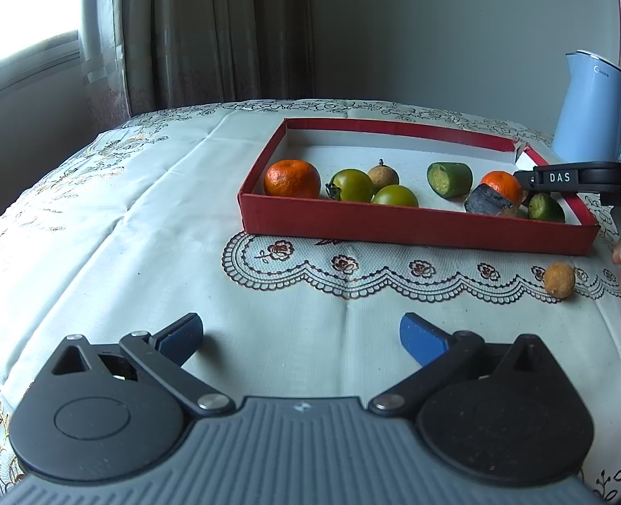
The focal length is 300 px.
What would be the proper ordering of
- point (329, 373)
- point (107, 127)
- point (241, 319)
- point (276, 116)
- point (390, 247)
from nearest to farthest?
point (329, 373)
point (241, 319)
point (390, 247)
point (276, 116)
point (107, 127)

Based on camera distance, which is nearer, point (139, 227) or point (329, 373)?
point (329, 373)

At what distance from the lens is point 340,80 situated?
44.09 inches

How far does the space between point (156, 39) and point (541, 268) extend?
848mm

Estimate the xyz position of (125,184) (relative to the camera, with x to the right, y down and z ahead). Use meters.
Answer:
(-0.212, -0.077, 0.291)

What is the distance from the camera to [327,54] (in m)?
1.070

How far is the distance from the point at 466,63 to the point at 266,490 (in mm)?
1225

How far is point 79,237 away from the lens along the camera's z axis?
0.712ft

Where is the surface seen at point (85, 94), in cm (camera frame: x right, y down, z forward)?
(-59.8, -41.7, 54.5)

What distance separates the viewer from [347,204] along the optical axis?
18.8cm

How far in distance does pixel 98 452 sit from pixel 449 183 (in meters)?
0.279

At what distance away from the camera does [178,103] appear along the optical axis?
25.73 inches

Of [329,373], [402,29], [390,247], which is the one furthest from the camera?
[402,29]

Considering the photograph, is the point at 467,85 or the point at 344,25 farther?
the point at 344,25

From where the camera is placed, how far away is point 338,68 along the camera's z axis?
1090mm

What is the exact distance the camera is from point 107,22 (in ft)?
1.383

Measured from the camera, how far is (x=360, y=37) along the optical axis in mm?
961

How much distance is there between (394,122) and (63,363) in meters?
0.368

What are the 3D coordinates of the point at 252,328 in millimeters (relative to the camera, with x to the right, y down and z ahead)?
(-31, 41, 157)

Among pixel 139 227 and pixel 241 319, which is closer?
pixel 241 319

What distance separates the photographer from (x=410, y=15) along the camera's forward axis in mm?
815

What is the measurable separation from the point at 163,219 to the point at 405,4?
1.163 meters

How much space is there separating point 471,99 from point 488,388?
3.895 ft
